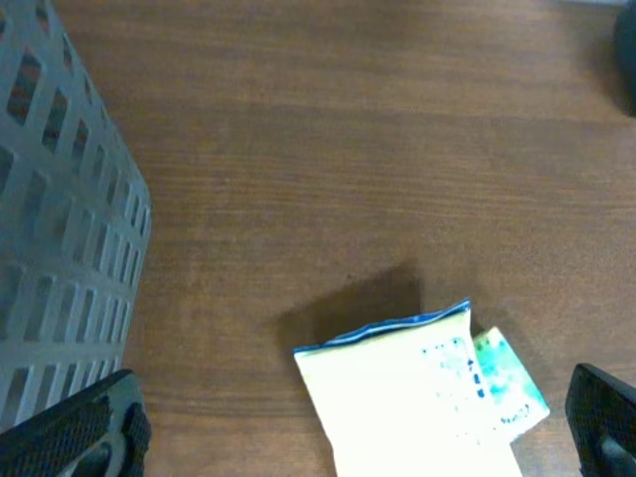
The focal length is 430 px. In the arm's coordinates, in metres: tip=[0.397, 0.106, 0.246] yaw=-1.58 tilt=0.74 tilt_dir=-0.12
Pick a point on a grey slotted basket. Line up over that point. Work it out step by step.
Grey slotted basket: at (43, 198)
Where the gripper would land: (326, 372)
Offset right in the picture ≈ -0.131 m
Offset up in the picture ≈ 0.075 m
Picture right, in the arm's axes = (cos(yaw), sin(yaw)) = (cos(-1.58), sin(-1.58)) = (-0.009, -1.000)
Picture up, in the arm's axes = (-sin(yaw), cos(yaw)) = (1.000, -0.009)
Move = offset right · picture right + offset up · picture up = -0.131 · (-0.009, -1.000) + 0.075 · (1.000, -0.009) = (0.076, 0.130) m
Goal = tip + move = (0.397, 0.106) + (0.076, 0.130) = (0.473, 0.236) m
Length of the move = √(0.076² + 0.130²) = 0.151 m
Lined up before the move (within 0.02 m)? 0.151 ≥ 0.02, so no
